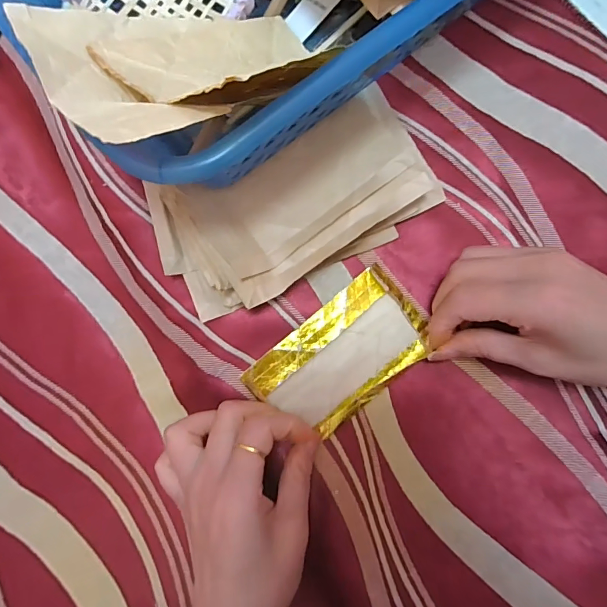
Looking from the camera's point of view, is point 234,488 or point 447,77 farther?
point 447,77

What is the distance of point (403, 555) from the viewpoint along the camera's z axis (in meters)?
0.256

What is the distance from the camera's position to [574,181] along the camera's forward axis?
0.885ft

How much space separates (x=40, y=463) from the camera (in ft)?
0.955

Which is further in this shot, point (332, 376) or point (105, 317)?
point (105, 317)

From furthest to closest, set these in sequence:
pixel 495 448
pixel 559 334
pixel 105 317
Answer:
pixel 105 317
pixel 495 448
pixel 559 334

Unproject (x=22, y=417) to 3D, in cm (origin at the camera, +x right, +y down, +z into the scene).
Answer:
(-18.3, 7.4, 29.4)

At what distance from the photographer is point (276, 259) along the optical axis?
10.14 inches

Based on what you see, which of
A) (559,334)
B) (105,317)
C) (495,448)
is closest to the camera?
(559,334)

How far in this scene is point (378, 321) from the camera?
0.879 feet

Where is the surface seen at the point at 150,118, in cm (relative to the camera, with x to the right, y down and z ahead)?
(-6.1, -7.5, 17.0)

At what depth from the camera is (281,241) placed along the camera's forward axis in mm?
260

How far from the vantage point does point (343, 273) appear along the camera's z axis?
0.276 m

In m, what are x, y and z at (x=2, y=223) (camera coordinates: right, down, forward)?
(-0.211, -0.057, 0.307)

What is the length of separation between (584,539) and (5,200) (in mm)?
433

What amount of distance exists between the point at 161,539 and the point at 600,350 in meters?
0.270

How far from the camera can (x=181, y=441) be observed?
0.241 metres

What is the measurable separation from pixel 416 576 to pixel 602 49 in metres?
0.355

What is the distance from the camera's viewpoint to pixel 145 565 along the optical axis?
0.907ft

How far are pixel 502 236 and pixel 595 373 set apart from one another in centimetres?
10.2

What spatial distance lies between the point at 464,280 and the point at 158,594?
10.26 inches

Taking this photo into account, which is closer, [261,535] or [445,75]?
[261,535]

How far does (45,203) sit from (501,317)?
1.019ft
